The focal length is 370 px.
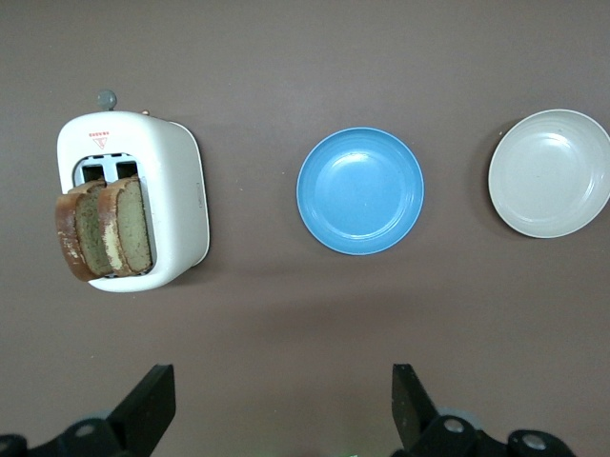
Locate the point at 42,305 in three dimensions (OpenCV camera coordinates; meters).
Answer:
(-0.464, 0.127, 0.640)

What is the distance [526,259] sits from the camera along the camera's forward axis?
615mm

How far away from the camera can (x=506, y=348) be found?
0.642 meters

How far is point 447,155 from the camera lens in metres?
0.590

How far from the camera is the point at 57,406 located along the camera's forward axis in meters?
0.671

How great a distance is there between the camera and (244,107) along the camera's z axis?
582 millimetres

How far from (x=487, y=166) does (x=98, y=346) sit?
73.2 cm

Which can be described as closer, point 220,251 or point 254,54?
point 254,54

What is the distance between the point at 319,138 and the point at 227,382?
1.491 ft

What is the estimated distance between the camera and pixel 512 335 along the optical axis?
637 millimetres

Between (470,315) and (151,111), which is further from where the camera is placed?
(470,315)

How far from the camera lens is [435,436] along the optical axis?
9.9cm

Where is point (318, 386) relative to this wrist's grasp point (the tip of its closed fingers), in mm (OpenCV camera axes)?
(30, 212, 493)

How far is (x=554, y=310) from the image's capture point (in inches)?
24.78

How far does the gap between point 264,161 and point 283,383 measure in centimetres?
39.0

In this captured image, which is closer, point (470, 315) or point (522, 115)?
point (522, 115)

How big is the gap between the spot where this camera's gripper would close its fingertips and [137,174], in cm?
38.4

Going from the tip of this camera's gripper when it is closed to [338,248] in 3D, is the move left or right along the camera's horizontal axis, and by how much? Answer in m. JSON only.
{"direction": "right", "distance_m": 0.060}

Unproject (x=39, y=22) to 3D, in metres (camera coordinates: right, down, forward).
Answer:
(-0.413, -0.323, 0.565)

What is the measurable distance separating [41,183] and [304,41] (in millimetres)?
487

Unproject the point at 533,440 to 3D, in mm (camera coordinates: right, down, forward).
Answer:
(58, 54, 94)

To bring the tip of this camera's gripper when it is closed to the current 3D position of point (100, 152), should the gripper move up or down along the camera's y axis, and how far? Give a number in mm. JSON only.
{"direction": "up", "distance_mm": 157}

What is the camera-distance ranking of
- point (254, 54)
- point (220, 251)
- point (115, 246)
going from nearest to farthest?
point (115, 246), point (254, 54), point (220, 251)

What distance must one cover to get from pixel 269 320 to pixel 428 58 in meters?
0.497

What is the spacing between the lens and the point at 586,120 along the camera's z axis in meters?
0.566

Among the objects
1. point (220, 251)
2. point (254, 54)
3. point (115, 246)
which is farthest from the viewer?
point (220, 251)

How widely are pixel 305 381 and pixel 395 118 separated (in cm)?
47.4
